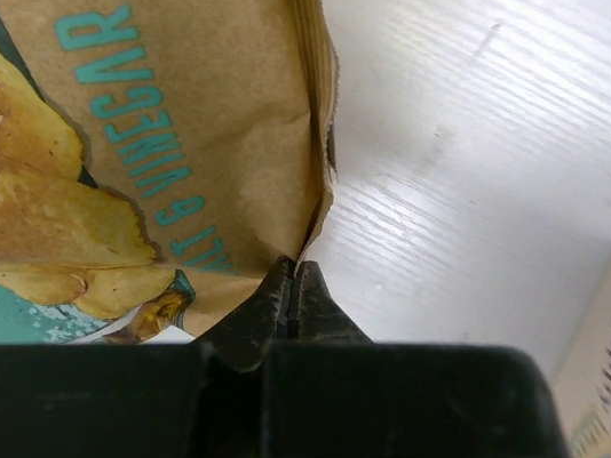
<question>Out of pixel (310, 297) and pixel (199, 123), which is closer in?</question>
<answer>Of pixel (310, 297) and pixel (199, 123), the shallower in depth is pixel (310, 297).</answer>
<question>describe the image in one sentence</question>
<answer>A black gripper is at the edge of a brown and teal bag printed with chips and teal lettering, lying on a shiny pale surface.</answer>
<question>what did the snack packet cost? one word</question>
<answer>Unknown</answer>
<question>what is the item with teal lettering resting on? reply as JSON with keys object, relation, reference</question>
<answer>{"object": "brown bag", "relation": "on", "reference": "pale shiny surface"}</answer>
